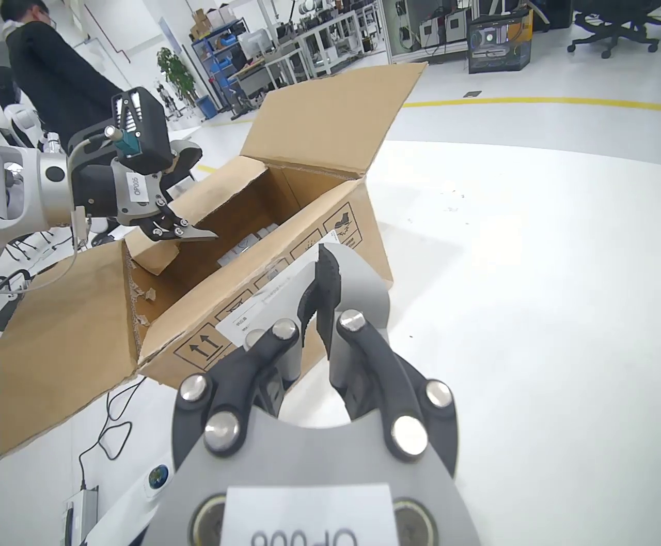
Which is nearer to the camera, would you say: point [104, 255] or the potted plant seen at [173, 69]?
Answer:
Point [104, 255].
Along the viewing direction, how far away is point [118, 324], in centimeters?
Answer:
About 19.4 centimeters.
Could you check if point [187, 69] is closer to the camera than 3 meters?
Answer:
Nope.
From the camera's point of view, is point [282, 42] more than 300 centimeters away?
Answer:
Yep.
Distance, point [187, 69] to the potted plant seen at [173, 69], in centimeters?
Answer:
About 30.9 centimeters.
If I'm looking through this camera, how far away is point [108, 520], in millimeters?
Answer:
About 511 millimeters.
